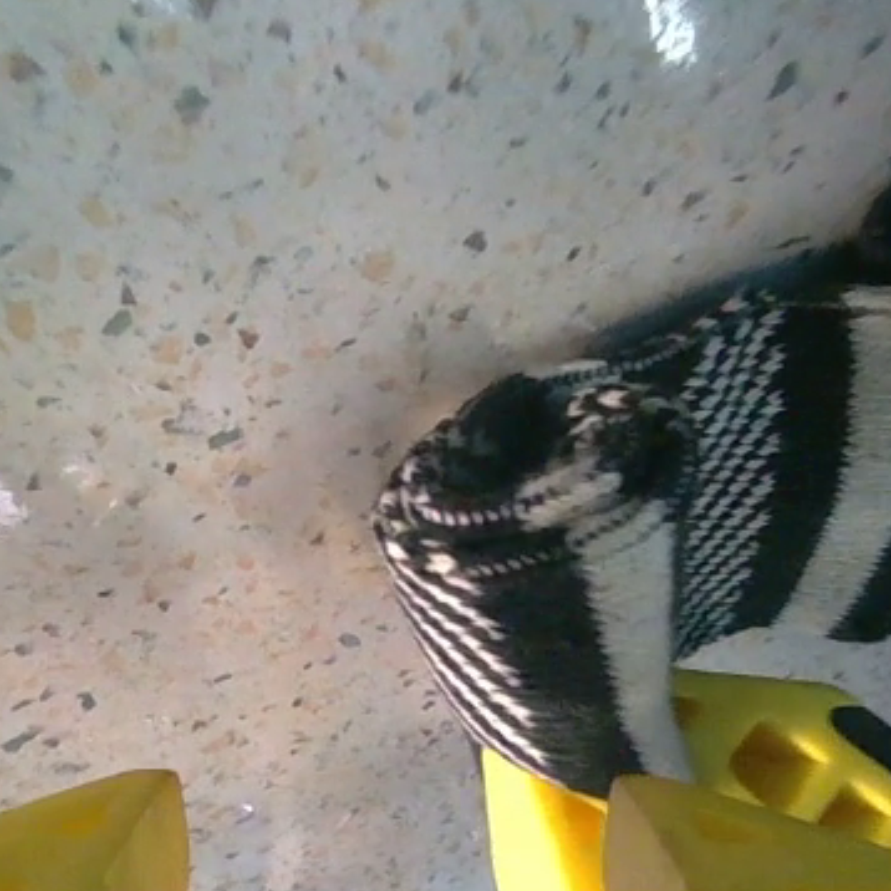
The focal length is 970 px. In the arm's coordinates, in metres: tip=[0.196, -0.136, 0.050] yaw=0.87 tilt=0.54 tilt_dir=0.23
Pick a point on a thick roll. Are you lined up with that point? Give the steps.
Thick roll: at (543, 548)
Going straight down, the gripper lands at: (249, 530)
Offset right in the image ≈ 0.023 m
Offset up in the image ≈ 0.017 m
Image right, in the arm's axes = (cos(yaw), sin(yaw)) = (cos(0.87), sin(0.87)) = (0.645, 0.764)
Image up, in the arm's axes = (-sin(yaw), cos(yaw)) = (-0.764, 0.645)
Move = offset right × image right + offset up × image up = 0.023 × (0.645, 0.764) + 0.017 × (-0.764, 0.645) = (0.002, 0.029) m
Target = tip + move = (0.196, -0.136) + (0.002, 0.029) = (0.198, -0.107) m
Length of the move = √(0.002² + 0.029²) = 0.029 m
Lined up (within 0.02 m)? 0.029 ≥ 0.02, so no
